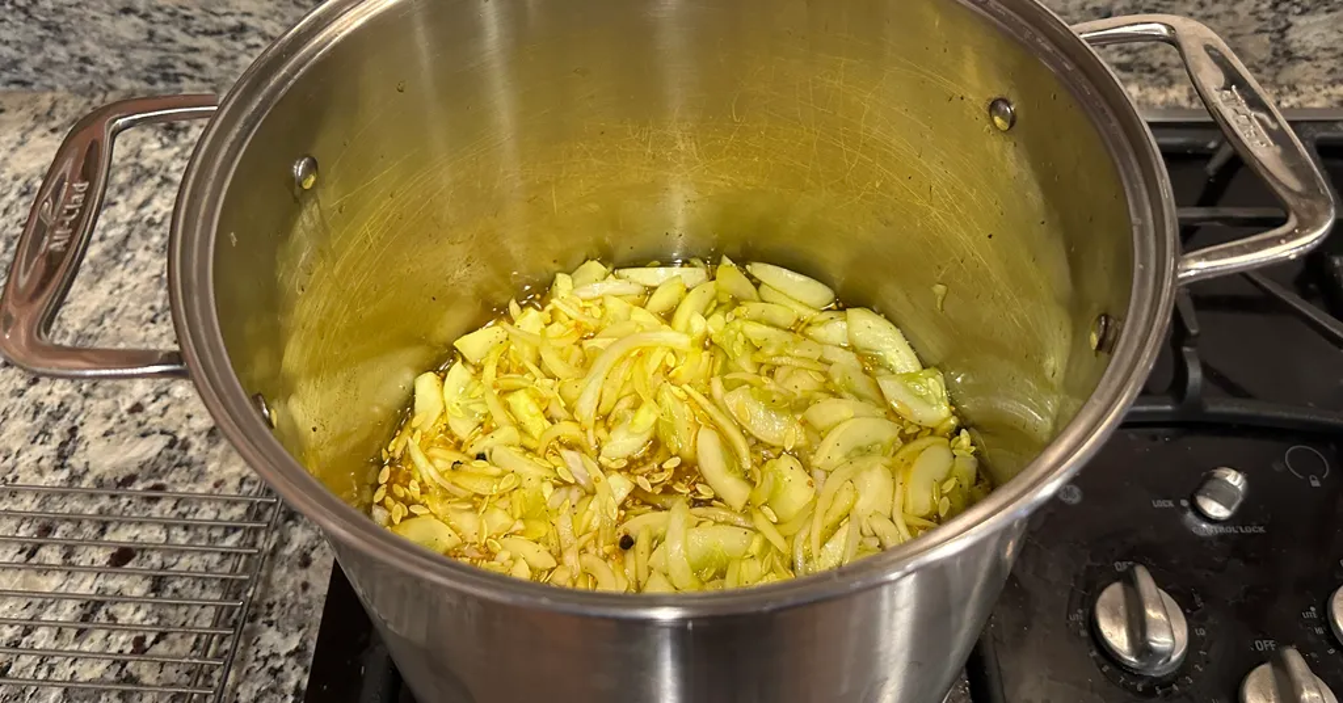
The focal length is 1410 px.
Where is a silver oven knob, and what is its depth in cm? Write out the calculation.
Position in the image: (1140, 624)
Opposite edges: (1116, 581), (1170, 672)
Size in the image = √((1170 - 1116)² + (672 - 581)²) = 106 px
True size ≈ 4.2 cm
Distance from the camera = focal length · true size / size in the image = 1410 · 4.2 / 106 = 55.9 cm
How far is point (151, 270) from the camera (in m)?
0.71
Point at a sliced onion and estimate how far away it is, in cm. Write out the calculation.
Position in the image: (615, 357)
Opposite edges: (573, 413), (678, 332)
Size in the image = √((678 - 573)² + (413 - 332)²) = 133 px
True size ≈ 6.5 cm
Distance from the camera = focal length · true size / size in the image = 1410 · 6.5 / 133 = 68.9 cm
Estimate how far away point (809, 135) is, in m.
0.68
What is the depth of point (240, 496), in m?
0.62
